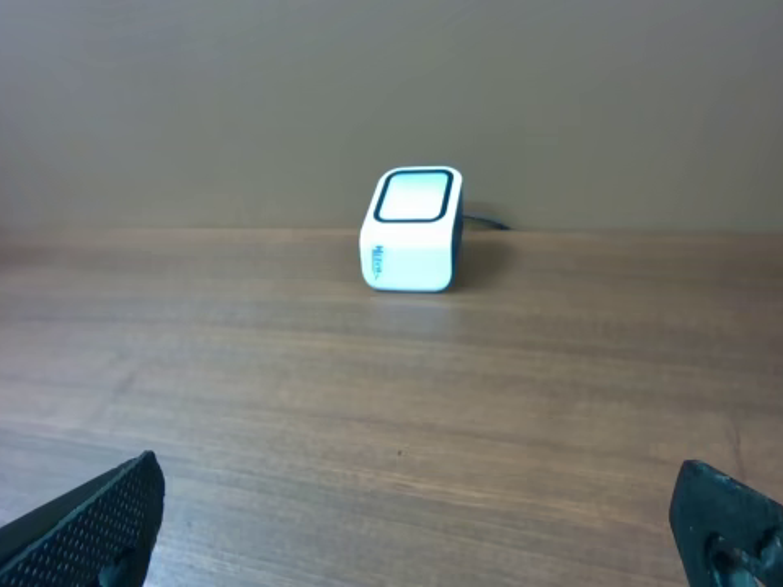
Query: From the tips of the fingers, how far is it to the scanner in mm?
Result: 419 mm
